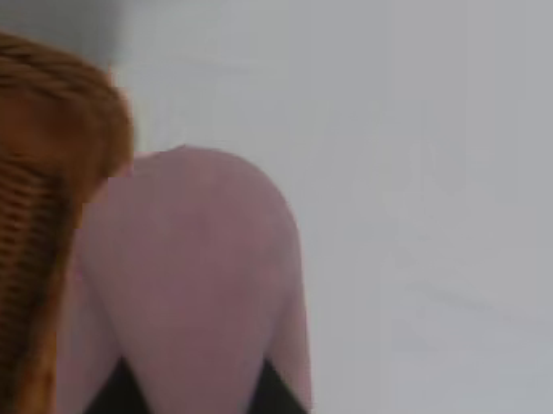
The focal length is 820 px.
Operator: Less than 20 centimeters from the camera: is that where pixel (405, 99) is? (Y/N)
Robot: N.
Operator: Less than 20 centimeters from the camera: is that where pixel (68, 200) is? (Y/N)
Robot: N.
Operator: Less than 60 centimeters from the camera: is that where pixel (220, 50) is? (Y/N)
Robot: Y.
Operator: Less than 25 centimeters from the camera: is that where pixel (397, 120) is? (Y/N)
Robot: N.
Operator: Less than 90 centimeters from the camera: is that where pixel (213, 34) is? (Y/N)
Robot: Y.
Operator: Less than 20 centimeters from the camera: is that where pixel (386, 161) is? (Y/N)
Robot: N.
